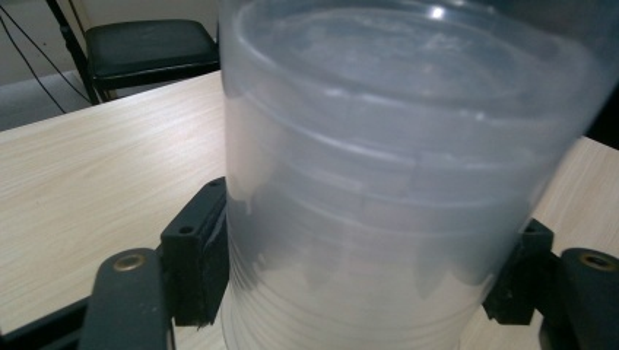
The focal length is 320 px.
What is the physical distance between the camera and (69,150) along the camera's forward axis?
29.0 cm

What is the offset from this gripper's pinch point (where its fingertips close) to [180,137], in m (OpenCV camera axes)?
(-0.139, -0.045, 0.202)

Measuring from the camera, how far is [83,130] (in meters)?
0.312

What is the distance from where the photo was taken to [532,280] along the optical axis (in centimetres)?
7.1

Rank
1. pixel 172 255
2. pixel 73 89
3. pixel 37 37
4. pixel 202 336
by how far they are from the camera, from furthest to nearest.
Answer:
pixel 73 89 → pixel 37 37 → pixel 202 336 → pixel 172 255

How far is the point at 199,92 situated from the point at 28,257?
236 mm

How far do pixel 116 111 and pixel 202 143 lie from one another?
11.3 cm

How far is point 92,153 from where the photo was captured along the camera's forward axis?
0.289 metres

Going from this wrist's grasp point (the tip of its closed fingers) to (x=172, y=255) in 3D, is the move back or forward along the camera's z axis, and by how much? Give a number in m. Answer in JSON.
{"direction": "back", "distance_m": 0.045}

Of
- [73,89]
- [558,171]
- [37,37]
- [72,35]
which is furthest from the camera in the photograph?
[73,89]

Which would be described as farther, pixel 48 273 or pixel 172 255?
pixel 48 273

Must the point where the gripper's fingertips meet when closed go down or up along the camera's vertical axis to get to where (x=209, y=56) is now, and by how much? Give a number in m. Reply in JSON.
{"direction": "up", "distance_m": 0.373}

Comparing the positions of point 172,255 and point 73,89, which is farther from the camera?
point 73,89

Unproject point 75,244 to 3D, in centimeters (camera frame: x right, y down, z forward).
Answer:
(-16.5, 4.9, 22.2)

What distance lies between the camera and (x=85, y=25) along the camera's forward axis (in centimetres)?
111.2

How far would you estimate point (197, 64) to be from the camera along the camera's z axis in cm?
95.0

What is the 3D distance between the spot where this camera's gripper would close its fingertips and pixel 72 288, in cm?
19.2

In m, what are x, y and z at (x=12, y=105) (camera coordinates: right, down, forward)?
(-1.004, -0.235, 1.063)

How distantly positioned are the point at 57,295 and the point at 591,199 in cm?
43.7

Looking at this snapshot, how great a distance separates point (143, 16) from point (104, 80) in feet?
1.573

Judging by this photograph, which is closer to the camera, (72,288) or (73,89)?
(72,288)

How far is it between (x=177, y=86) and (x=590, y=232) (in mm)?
446

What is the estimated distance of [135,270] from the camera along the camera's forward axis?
0.061m

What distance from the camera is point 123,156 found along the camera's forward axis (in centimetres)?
28.9

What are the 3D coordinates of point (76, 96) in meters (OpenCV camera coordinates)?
(-0.871, -0.293, 1.174)

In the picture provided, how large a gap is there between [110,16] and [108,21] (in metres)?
0.017

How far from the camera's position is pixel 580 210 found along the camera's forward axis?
28.3cm
